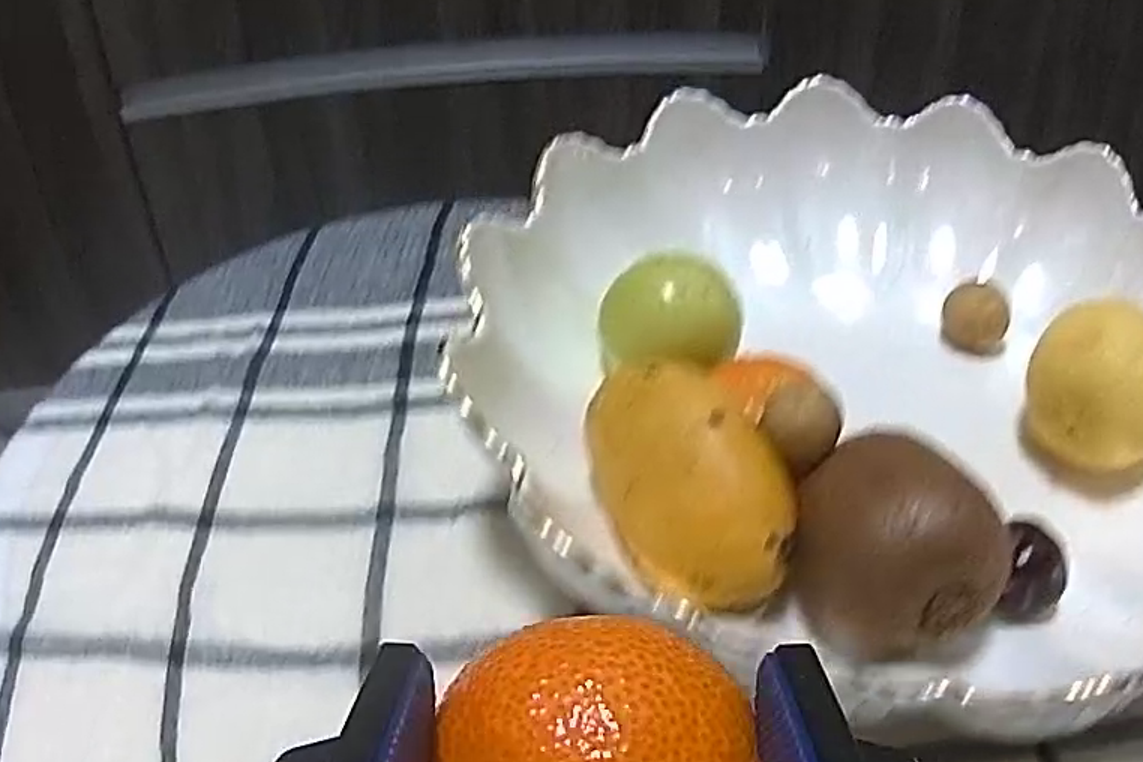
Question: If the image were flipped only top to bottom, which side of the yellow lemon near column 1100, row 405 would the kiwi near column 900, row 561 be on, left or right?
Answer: Left.

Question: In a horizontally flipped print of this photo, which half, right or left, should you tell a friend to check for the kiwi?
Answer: Left.

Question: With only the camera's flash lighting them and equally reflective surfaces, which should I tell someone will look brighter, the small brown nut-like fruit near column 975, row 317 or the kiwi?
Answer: The kiwi.

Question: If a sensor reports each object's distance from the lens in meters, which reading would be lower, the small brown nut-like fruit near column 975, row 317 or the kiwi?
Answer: The kiwi.

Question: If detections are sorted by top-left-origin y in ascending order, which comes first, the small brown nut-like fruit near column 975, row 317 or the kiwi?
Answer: The small brown nut-like fruit.

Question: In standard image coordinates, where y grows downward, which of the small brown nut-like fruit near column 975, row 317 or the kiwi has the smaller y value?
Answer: The small brown nut-like fruit.

